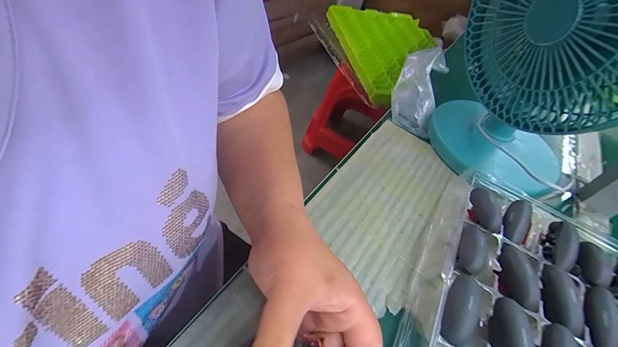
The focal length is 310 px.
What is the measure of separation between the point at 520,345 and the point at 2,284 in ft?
1.141

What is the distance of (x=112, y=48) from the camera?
0.147 meters

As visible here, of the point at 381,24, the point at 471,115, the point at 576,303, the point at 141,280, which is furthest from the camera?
the point at 381,24

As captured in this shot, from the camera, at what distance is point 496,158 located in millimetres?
434

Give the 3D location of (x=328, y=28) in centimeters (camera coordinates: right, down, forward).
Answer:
(7.6, -55.4, 117.1)

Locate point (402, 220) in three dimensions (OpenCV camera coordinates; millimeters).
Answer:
(111, 55, 364)

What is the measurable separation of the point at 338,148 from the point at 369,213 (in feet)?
3.079

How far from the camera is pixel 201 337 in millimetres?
247

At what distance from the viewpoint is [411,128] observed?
1.573 feet

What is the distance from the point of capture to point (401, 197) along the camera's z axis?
389 millimetres

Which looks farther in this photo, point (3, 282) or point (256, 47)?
point (256, 47)

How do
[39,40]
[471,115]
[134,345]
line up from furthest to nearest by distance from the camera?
[471,115], [134,345], [39,40]

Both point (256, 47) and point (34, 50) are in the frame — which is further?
point (256, 47)

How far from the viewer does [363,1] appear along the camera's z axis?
1.929m

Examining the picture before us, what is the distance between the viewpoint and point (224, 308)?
10.34 inches

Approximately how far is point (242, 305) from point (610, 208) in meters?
0.495

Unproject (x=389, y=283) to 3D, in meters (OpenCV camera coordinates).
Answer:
(0.082, 0.111, 0.311)

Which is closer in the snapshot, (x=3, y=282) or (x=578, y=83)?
(x=3, y=282)

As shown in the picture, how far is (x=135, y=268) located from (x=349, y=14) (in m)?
1.256

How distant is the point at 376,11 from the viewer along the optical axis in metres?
1.261

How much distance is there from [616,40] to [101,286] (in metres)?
0.434

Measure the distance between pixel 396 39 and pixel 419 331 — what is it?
1.114m

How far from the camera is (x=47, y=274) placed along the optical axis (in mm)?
153
